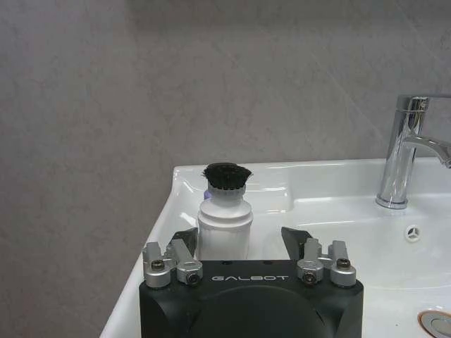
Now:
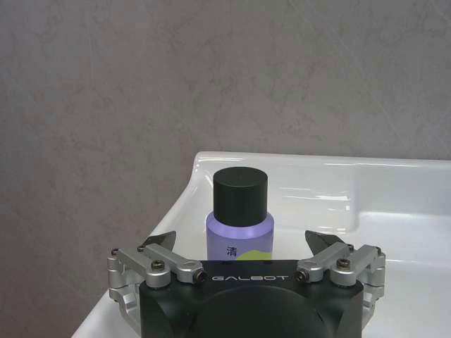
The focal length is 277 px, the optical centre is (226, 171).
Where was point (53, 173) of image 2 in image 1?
[45, 195]
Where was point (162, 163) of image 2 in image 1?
[145, 178]
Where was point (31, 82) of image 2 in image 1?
[29, 119]
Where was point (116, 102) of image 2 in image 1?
[106, 132]
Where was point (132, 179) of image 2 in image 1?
[119, 194]
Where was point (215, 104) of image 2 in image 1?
[186, 131]
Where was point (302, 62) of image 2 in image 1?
[245, 99]
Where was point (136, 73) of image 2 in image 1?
[123, 110]
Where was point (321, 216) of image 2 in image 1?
[268, 203]
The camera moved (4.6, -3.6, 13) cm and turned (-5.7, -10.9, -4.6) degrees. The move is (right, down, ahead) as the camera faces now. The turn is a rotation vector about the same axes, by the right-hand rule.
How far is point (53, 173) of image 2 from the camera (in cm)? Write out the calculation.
Same point in image 1: (45, 195)
Lens distortion: small
Without the rotation = (45, 195) rotated by (5.7, 10.9, 4.6) degrees = (113, 155)
Parallax in x = 113 - 53 = 60 px
Pixels from centre = 113 - 226 = -113 px
Depth = (focal length * move right - pixels from centre * move ahead) / parallax = (277 * 4.6 - (-113) * 13) / 60 = (1274.2 - (-1469)) / 60 = 2743.2 / 60 = 45.7 cm
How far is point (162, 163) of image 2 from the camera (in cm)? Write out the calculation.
Same point in image 1: (145, 178)
Lens distortion: small
Without the rotation = (145, 178) rotated by (5.7, 10.9, 4.6) degrees = (200, 146)
Parallax in x = 200 - 162 = 38 px
Pixels from centre = 200 - 226 = -26 px
Depth = (focal length * move right - pixels from centre * move ahead) / parallax = (277 * 4.6 - (-26) * 13) / 38 = (1274.2 - (-338)) / 38 = 1612.2 / 38 = 42.4 cm
